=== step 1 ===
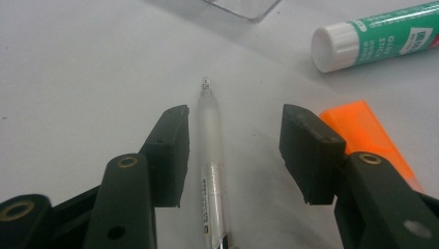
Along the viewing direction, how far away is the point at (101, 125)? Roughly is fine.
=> ~13 cm.
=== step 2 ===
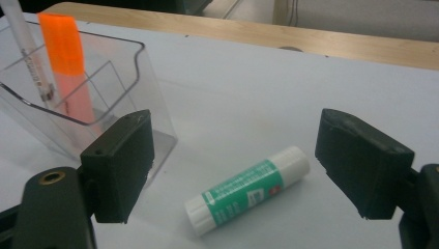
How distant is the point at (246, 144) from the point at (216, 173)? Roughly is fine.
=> ~4 cm.
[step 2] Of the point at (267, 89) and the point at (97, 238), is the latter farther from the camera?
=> No.
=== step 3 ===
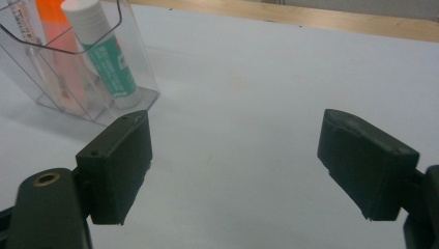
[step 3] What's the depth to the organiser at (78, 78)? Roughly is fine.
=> ~16 cm.
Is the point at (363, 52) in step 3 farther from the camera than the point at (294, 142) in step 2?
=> Yes.
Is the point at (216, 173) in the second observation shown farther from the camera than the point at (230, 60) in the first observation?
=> Yes.
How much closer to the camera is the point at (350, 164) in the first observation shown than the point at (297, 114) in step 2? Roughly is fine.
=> 16 cm.
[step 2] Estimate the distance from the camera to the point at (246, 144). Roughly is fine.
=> ~21 cm.
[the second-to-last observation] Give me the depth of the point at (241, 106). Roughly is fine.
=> ~24 cm.
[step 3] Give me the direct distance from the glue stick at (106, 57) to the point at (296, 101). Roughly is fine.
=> ~17 cm.
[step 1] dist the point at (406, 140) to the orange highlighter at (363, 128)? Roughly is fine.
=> ~3 cm.
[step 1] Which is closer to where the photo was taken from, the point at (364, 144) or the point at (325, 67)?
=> The point at (364, 144).
